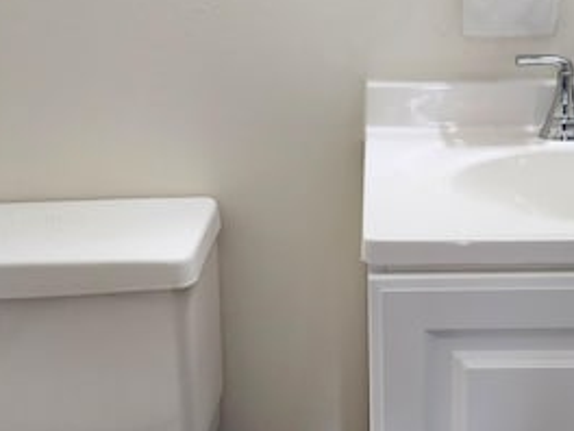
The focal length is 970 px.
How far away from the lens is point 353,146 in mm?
1379

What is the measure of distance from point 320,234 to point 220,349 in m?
0.23

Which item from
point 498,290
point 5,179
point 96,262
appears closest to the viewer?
point 498,290

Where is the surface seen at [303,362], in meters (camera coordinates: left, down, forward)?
(-0.03, 0.22, 1.48)

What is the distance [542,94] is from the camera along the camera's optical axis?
52.3 inches

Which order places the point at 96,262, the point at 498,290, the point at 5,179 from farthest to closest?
the point at 5,179 > the point at 96,262 > the point at 498,290

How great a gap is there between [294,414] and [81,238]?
45 centimetres

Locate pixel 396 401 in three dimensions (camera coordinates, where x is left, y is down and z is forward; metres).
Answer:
(-0.11, 0.19, 1.00)

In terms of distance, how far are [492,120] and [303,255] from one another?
0.34 meters

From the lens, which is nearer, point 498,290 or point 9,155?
point 498,290

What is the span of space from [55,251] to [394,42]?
53cm

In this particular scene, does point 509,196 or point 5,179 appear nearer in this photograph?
point 509,196

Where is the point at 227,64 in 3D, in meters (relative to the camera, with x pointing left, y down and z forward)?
(0.08, -0.21, 1.36)

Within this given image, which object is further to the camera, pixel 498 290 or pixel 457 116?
pixel 457 116

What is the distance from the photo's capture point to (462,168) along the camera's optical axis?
1192 mm

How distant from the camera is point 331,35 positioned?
134 centimetres

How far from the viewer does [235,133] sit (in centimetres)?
139

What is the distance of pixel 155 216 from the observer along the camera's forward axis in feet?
4.44

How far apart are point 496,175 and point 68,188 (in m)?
0.62

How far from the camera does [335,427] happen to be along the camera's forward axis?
59.2 inches

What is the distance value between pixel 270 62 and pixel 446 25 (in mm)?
250

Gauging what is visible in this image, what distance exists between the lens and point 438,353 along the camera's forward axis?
0.99m

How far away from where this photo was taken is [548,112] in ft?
4.31
